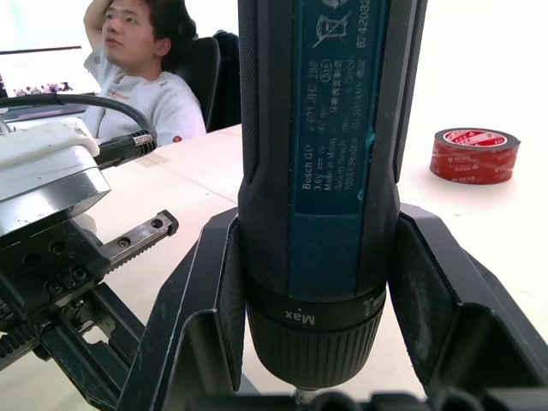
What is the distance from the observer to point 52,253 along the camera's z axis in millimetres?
122

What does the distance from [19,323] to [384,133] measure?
5.29 inches

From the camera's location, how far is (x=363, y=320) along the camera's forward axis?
0.256 feet

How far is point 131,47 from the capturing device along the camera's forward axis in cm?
87.8

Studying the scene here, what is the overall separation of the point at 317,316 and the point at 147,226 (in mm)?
104

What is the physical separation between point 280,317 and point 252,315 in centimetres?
1.1

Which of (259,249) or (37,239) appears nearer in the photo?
(259,249)

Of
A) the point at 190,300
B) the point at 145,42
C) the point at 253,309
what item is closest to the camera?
the point at 190,300

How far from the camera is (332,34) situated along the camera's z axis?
5.7 cm

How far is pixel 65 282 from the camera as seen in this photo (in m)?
0.12

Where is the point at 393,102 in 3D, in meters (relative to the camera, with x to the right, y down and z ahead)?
(0.022, -0.019, 0.062)

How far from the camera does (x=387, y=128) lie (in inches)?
2.48

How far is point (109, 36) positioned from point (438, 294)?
1029 millimetres

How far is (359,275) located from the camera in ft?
0.24

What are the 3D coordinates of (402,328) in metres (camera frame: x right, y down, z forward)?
(0.030, 0.029, 0.078)

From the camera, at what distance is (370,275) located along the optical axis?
7.4 centimetres

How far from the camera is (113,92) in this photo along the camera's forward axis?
3.063 feet

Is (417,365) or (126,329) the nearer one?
(417,365)

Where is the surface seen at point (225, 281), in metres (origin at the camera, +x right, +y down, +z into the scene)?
(-0.010, 0.015, 0.066)

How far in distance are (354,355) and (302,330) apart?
0.058 feet

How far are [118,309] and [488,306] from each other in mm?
121

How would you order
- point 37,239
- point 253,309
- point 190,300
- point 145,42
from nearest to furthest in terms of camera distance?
point 190,300
point 253,309
point 37,239
point 145,42
